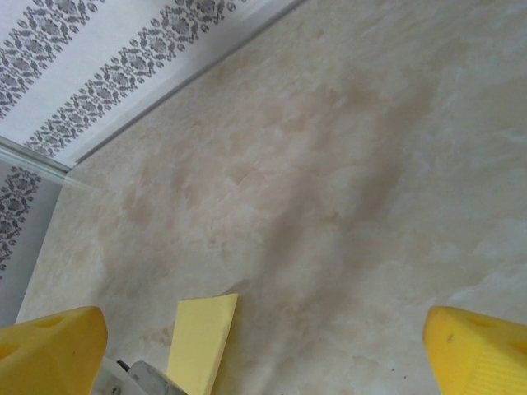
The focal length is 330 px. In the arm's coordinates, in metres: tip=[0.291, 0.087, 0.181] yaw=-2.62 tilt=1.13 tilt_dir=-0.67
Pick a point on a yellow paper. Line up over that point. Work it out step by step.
Yellow paper: pixel (201, 341)
Where the gripper would land: (425, 362)
Offset right in the picture ≈ -0.210 m
Offset up in the picture ≈ 0.032 m
Picture right, in the arm's axes = (cos(yaw), sin(yaw)) = (cos(-2.62), sin(-2.62)) = (-0.867, -0.498)
Picture up, in the arm's axes = (-sin(yaw), cos(yaw)) = (0.498, -0.867)
Move = offset right * picture right + offset up * picture up = -0.210 * (-0.867, -0.498) + 0.032 * (0.498, -0.867) = (0.198, 0.077) m
Target = tip + move = (0.291, 0.087) + (0.198, 0.077) = (0.489, 0.164) m
Distance to move = sqrt(0.198^2 + 0.077^2) = 0.212 m
Lined up to begin with (within 0.02 m)? 0.212 >= 0.02, so no
